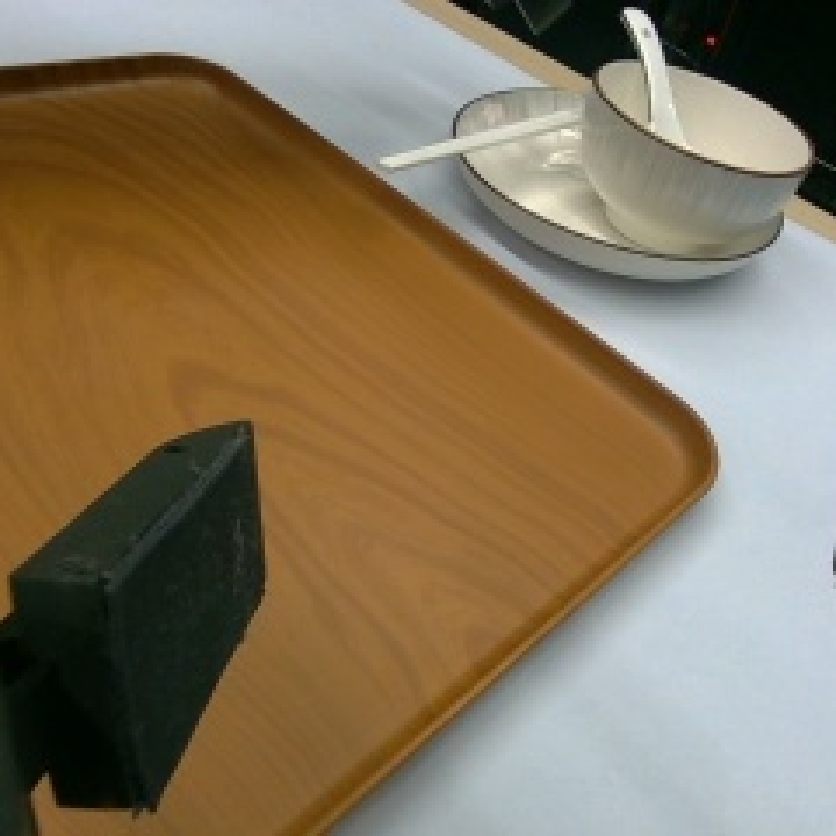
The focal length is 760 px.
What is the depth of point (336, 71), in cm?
48.5
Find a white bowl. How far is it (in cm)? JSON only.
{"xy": [684, 196], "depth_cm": 34.0}
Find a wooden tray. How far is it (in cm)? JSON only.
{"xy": [78, 262], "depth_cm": 29.2}
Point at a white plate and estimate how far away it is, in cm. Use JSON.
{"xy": [527, 179], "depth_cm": 42.1}
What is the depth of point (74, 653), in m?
0.065
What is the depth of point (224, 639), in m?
0.087
